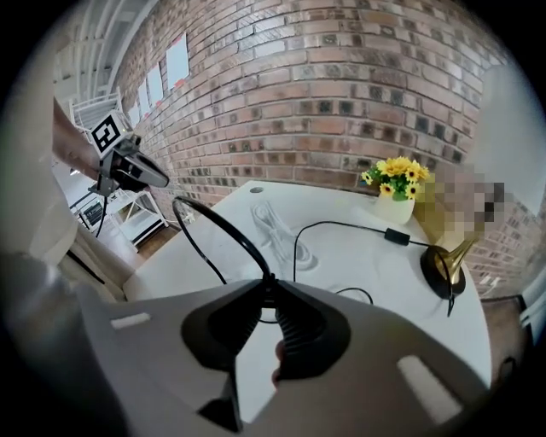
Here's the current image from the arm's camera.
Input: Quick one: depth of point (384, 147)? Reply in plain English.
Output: Seen from the camera, point (384, 147) lies at a depth of 0.309m.
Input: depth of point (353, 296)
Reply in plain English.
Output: The scene depth at point (353, 296) is 0.162m.
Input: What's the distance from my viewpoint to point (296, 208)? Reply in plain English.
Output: From the look of it, point (296, 208) is 0.374m from the camera.
